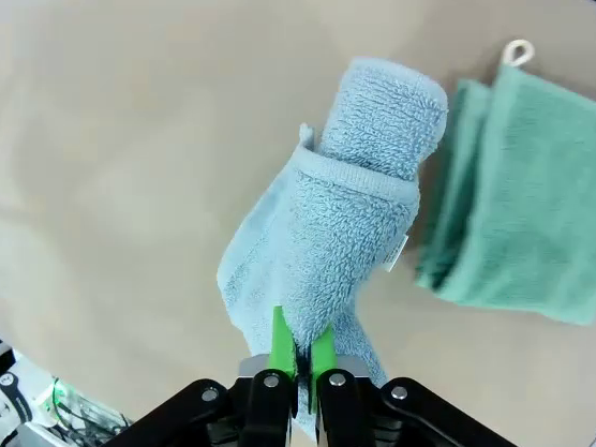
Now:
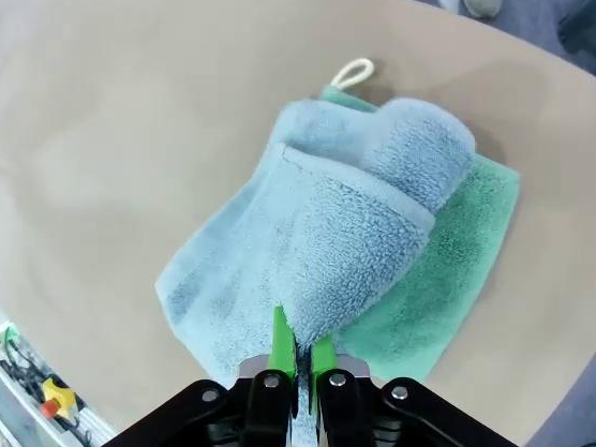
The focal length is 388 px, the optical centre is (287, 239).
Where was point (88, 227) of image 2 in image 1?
[190, 259]
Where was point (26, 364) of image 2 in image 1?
[82, 424]
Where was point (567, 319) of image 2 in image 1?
out of view
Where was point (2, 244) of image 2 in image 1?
[49, 305]
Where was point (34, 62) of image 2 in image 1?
[56, 80]
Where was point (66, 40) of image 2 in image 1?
[105, 44]
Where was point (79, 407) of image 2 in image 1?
out of view
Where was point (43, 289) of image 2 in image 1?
[124, 344]
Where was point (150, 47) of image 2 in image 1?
[249, 35]
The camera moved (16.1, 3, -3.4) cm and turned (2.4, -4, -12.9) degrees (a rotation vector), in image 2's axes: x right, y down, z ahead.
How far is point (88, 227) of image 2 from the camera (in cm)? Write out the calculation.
Same point in image 1: (190, 259)
Lens distortion: too large to triangulate
Depth ≈ 41.6 cm
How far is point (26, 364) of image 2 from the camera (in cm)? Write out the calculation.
Same point in image 1: (82, 424)
Lens distortion: too large to triangulate
Depth ≈ 81.4 cm
